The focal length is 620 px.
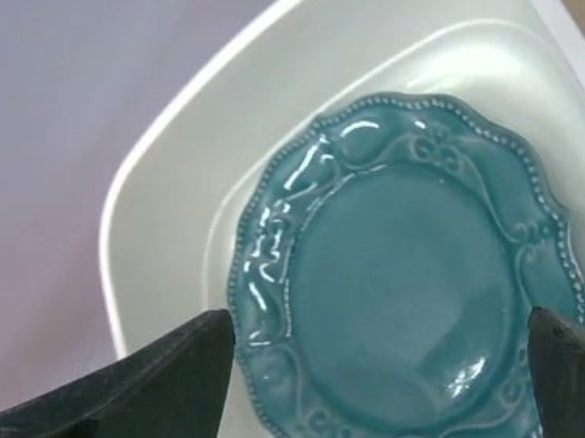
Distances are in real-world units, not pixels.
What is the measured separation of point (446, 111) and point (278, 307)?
0.148 meters

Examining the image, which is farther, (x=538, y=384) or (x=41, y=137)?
(x=41, y=137)

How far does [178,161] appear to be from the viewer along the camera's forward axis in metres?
0.346

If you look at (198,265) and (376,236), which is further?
(198,265)

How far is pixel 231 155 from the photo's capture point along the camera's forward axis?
13.81 inches

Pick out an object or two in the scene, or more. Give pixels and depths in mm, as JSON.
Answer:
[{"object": "teal plate", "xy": [409, 296], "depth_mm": 303}]

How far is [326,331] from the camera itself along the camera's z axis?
13.18 inches

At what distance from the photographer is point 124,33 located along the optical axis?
0.318 m

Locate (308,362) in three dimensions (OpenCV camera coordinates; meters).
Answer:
(0.009, 0.080, 0.340)

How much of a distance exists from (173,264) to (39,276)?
0.121 metres

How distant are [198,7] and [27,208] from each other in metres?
0.160

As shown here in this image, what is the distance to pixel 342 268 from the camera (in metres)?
0.331

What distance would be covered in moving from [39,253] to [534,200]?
1.039ft

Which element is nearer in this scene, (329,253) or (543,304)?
(543,304)

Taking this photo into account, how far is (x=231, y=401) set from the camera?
0.358 metres

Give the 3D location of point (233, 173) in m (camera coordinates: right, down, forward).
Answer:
(-0.033, -0.026, 0.362)

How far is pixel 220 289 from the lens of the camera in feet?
1.261

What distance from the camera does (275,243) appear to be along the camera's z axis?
1.167 ft
